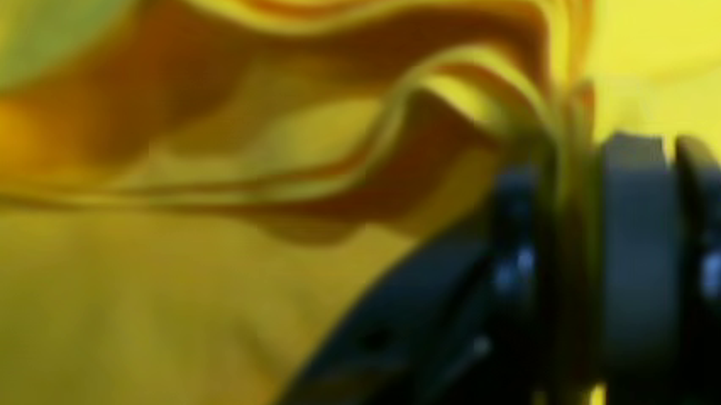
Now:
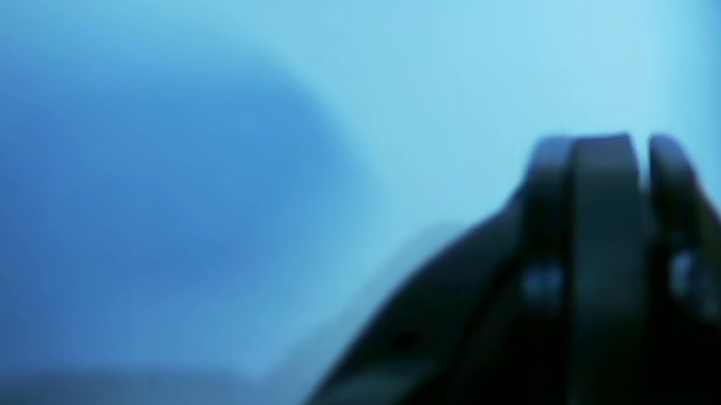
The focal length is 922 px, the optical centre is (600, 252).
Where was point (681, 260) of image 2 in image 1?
on the gripper
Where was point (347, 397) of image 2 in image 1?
on the gripper
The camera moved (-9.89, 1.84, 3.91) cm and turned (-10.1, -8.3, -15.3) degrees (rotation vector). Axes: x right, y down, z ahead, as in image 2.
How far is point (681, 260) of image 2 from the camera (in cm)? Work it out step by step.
Match in image 1: it moves with the camera, so can't triangulate
Depth ≈ 9.7 cm
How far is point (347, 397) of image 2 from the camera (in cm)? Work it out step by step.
Match in image 1: it moves with the camera, so can't triangulate
Depth ≈ 7.6 cm
